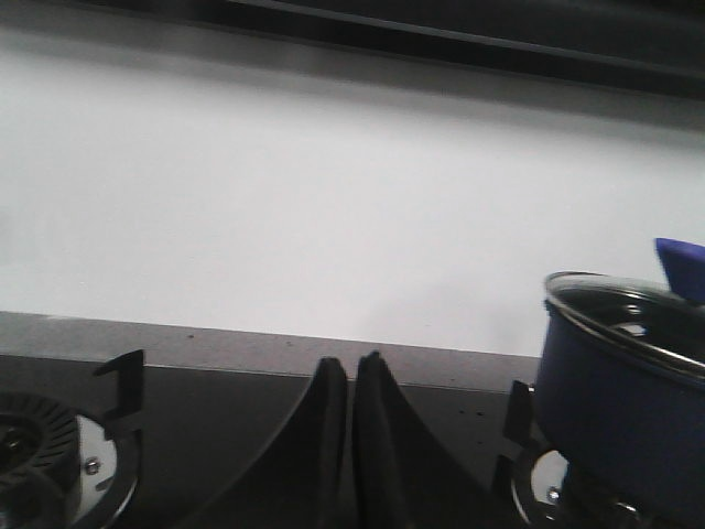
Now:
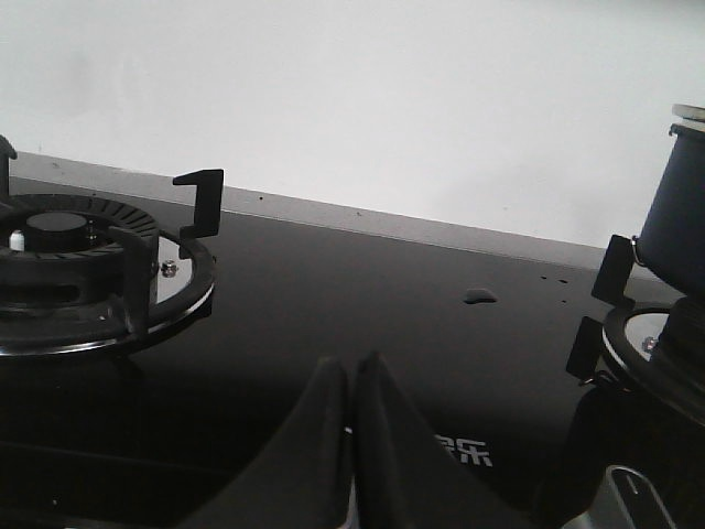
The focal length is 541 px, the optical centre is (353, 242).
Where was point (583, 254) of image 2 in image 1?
[501, 367]
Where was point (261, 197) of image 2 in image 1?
[192, 335]
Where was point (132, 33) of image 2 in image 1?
[57, 189]
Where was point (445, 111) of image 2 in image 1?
[365, 243]
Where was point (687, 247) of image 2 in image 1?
[568, 422]
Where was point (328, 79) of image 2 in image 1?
[253, 221]
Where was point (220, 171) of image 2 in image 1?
[140, 352]
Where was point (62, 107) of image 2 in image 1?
out of view
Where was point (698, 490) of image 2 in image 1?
out of view
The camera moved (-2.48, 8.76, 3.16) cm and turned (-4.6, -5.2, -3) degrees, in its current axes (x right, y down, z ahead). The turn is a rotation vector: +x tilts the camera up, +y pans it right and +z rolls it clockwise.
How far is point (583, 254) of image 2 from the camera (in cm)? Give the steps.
In image 1: (501, 367)
Lens distortion: small
Without the rotation = (501, 367) rotated by (4.6, 5.2, 3) degrees = (547, 334)
Disparity in y = 334 - 254 = 80 px
Pixels from centre = 334 - 242 = 92 px
Depth = (focal length * move down - pixels from centre * move ahead) / disparity = (541 * 8.76 - 92 * 3.16) / 80 = (4739.16 - 290.72) / 80 = 4448.44 / 80 = 55.6 cm
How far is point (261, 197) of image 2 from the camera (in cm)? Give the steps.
In image 1: (192, 335)
Lens distortion: small
Without the rotation = (192, 335) rotated by (4.6, 5.2, 3) degrees = (242, 282)
Disparity in y = 282 - 197 = 85 px
Pixels from centre = 282 - 242 = 40 px
Depth = (focal length * move down - pixels from centre * move ahead) / disparity = (541 * 8.76 - 40 * 3.16) / 85 = (4739.16 - 126.4) / 85 = 4612.76 / 85 = 54.3 cm
